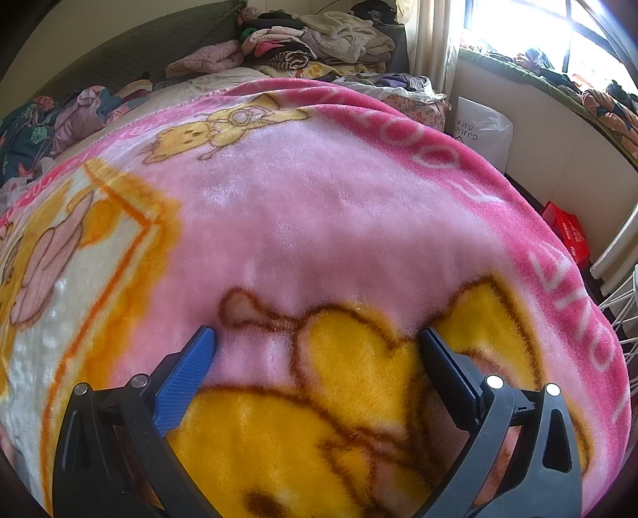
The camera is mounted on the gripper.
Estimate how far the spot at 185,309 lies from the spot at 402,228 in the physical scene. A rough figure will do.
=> 117 mm.
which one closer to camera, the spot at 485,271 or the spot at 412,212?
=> The spot at 485,271.
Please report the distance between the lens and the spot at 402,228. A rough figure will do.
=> 125 mm.
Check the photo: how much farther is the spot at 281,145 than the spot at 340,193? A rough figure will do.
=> 46 mm.
